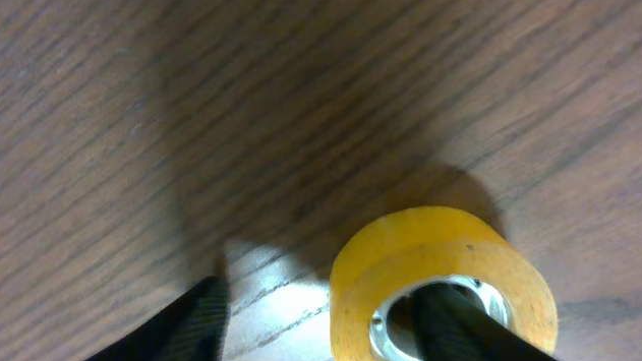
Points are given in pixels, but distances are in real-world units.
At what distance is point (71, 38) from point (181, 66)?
0.090 feet

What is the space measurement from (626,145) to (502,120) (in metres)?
0.034

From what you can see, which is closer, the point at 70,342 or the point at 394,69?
the point at 394,69

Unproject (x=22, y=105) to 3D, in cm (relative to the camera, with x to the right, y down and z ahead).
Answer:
(-7.7, -2.0, 8.4)

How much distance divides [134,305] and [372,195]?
81mm

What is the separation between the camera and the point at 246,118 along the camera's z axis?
0.278 ft

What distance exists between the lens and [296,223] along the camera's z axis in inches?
3.67

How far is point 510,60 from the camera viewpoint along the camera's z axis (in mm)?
80

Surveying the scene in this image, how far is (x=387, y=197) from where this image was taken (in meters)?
0.091

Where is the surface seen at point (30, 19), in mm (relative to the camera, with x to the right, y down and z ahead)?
(-70, -39, 78)

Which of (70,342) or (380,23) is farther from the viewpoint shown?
(70,342)

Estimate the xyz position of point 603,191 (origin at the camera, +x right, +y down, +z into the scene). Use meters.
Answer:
(0.077, 0.003, 0.090)

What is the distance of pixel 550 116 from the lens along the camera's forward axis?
84mm

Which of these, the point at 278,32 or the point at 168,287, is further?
the point at 168,287

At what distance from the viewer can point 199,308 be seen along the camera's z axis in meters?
0.074

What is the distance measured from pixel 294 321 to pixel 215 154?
5.7 centimetres

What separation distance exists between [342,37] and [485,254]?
0.197ft

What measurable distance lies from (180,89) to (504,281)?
0.090m

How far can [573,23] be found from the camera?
0.254ft

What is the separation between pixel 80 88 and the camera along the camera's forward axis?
0.083m

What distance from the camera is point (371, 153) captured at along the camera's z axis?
3.42 inches
